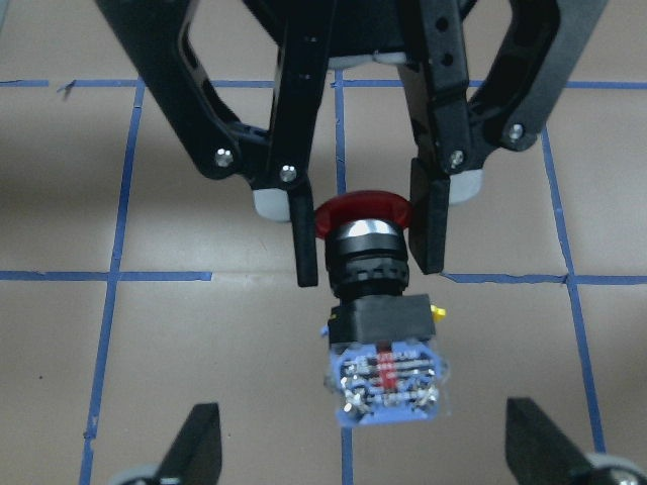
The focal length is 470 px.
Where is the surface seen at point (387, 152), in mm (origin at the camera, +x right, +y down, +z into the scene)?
(71, -104, 542)

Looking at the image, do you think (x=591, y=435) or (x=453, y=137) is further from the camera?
(x=591, y=435)

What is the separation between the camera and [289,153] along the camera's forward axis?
0.457 feet

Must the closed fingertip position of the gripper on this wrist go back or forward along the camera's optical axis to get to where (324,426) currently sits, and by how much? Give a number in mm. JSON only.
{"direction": "forward", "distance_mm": 284}

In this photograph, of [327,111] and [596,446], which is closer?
[596,446]

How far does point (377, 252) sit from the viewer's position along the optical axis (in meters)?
0.163

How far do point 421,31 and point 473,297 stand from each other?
0.400 meters

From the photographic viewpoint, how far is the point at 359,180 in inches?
20.84

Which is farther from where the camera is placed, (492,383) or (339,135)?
(339,135)

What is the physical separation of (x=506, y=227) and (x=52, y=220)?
1.620 feet

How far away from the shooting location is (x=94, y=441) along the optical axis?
43.7 centimetres

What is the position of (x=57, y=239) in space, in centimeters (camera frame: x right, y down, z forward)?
(-28.6, -0.3, 50.0)

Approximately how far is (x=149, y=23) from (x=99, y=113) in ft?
1.634

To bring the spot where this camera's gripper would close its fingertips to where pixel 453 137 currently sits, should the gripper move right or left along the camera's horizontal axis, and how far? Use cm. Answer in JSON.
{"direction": "right", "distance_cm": 2.8}

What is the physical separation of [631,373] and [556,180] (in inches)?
8.53

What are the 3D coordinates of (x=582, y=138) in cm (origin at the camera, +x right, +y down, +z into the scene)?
(30.3, -12.2, 55.3)

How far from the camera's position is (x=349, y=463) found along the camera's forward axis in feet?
1.426

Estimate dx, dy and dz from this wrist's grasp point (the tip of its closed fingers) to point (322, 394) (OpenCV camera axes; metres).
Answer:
(-0.014, 0.089, 0.294)

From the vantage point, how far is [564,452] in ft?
0.370

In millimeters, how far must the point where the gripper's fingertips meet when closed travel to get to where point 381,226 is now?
64

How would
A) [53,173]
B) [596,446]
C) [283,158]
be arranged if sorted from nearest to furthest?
[283,158] → [596,446] → [53,173]

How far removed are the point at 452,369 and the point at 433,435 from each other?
65mm

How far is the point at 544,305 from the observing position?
486 mm

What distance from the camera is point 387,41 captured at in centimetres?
13.2

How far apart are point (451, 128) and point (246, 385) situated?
0.375 meters

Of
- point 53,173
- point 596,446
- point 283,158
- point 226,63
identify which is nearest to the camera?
point 283,158

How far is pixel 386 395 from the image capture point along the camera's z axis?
155 mm
